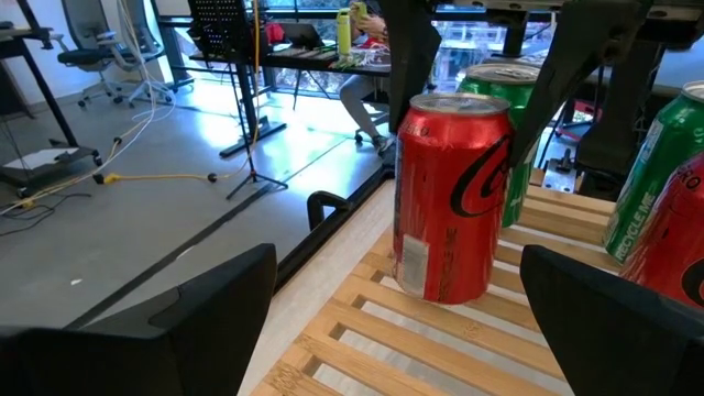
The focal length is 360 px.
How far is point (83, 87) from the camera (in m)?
4.03
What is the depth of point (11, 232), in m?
2.11
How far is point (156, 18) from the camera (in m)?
3.73
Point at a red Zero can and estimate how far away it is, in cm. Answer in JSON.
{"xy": [455, 132], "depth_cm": 17.2}
